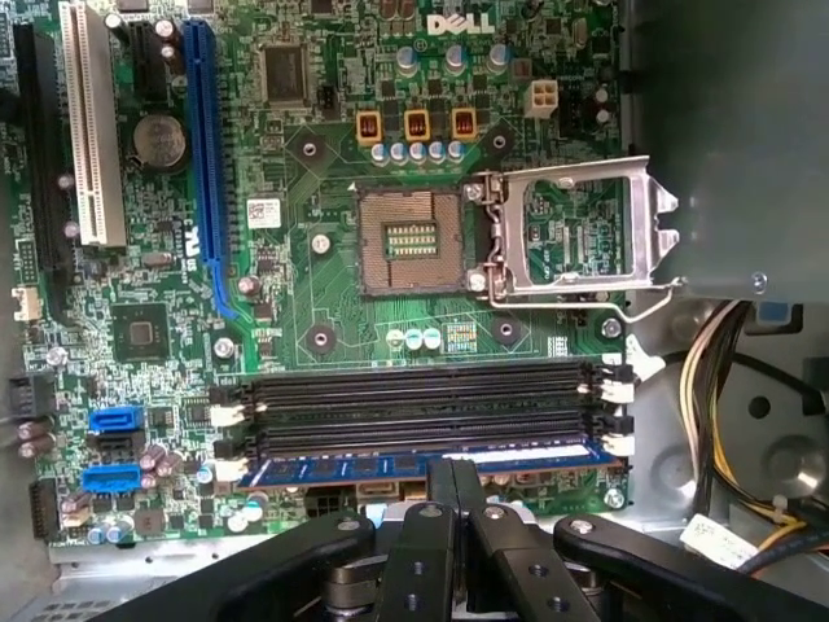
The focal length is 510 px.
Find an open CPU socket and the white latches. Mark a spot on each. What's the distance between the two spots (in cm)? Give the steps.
Open CPU socket: pixel (412, 239), depth ≈ 20.5 cm
White latches: pixel (621, 445), depth ≈ 19.6 cm
Gap in the image plane ≈ 11.4 cm
Depth gap = 20.5 - 19.6 = 0.9 cm
Distance = sqrt(gap in the image plane^2 + depth gap^2) = sqrt(11.4^2 + 0.9^2) = 11.4 cm
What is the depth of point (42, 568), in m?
0.212
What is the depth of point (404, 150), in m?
0.200
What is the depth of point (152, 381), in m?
0.207
